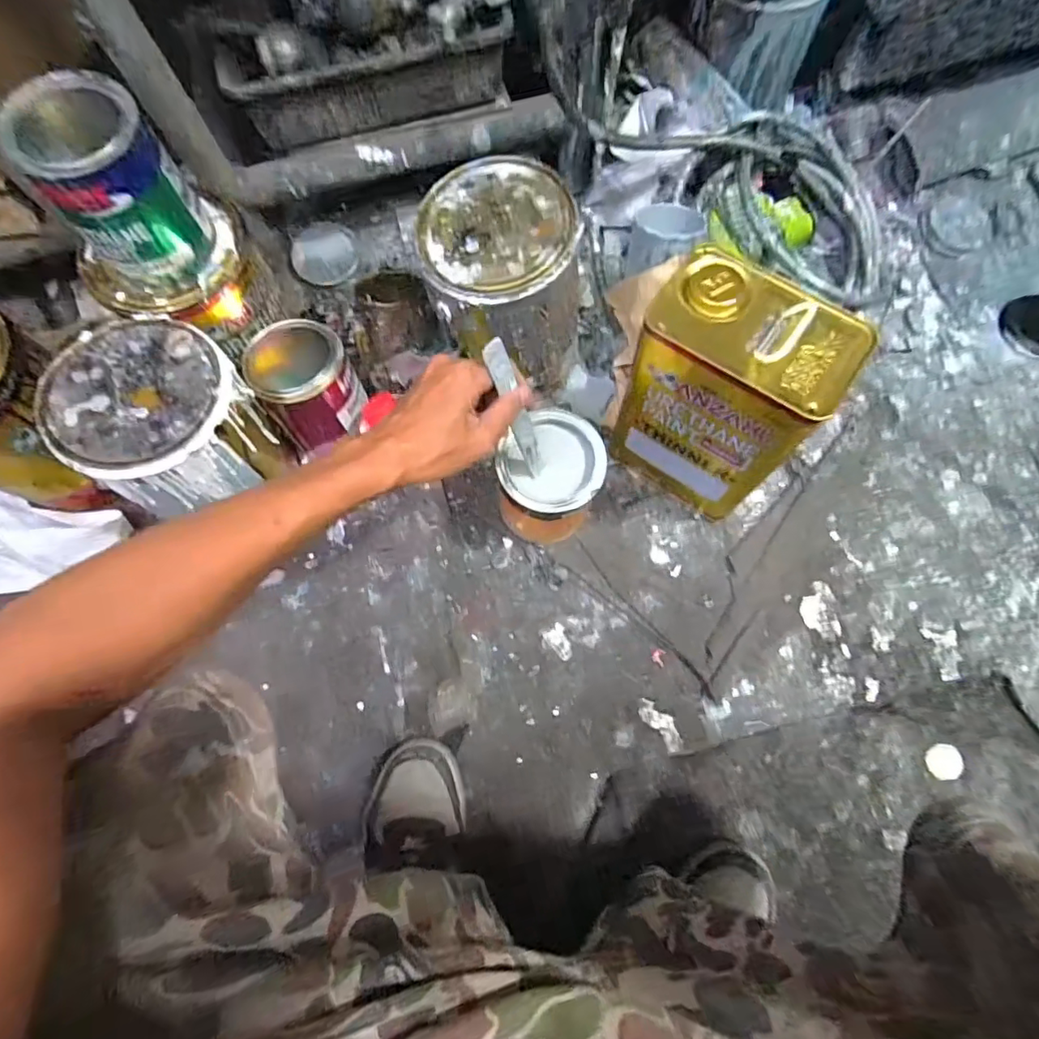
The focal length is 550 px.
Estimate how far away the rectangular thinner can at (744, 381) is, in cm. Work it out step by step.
Endpoints: (791, 282), (664, 489)
Actual span ≈ 24.4 cm
Span in pixels = √((791 − 664)² + (489 − 282)²) = 243 px
Depth = focal length × actual span / span in pixels = 550 × 24.4 / 243 = 55.2 cm
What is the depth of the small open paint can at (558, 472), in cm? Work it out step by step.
Endpoints: (551, 406), (550, 543)
Actual span ≈ 15.0 cm
Span in pixels = √((551 − 550)² + (543 − 406)²) = 137 px
Depth = focal length × actual span / span in pixels = 550 × 15.0 / 137 = 60.2 cm
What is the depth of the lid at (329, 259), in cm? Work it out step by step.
Endpoints: (289, 255), (360, 255)
Actual span ≈ 10.1 cm
Span in pixels = 360 − 289 = 71 px
Depth = focal length × actual span / span in pixels = 550 × 10.1 / 71 = 78.2 cm
